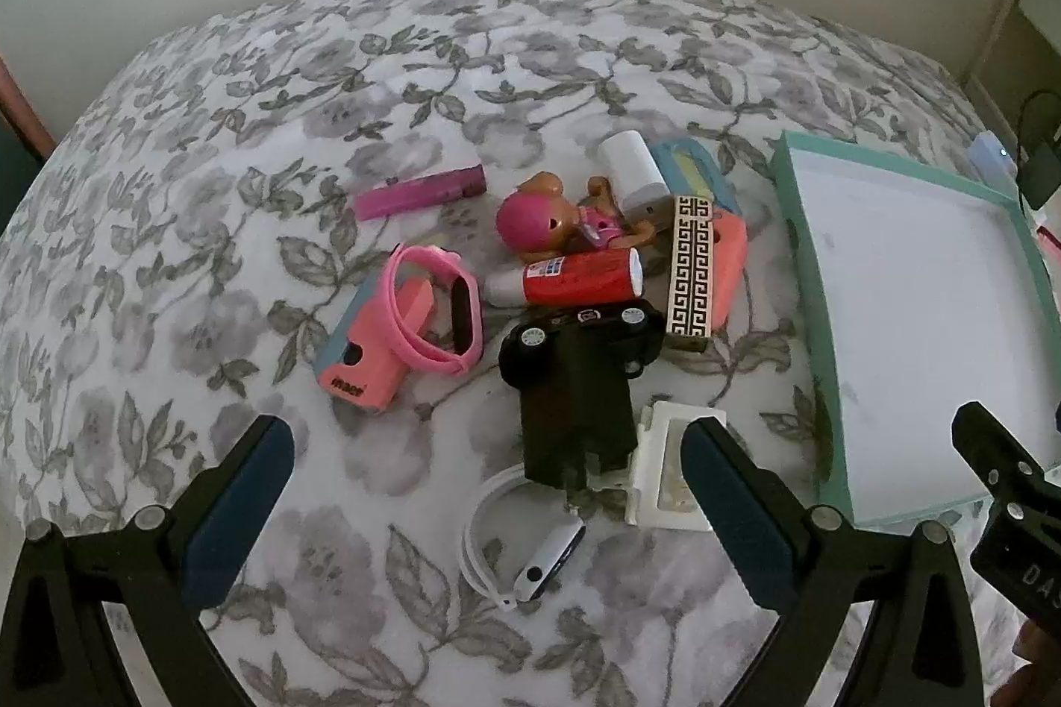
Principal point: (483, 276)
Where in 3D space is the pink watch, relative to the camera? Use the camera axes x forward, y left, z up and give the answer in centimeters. [20.1, 2.6, -3.0]
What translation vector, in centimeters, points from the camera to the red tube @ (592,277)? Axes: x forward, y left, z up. [19.5, -4.6, 0.6]
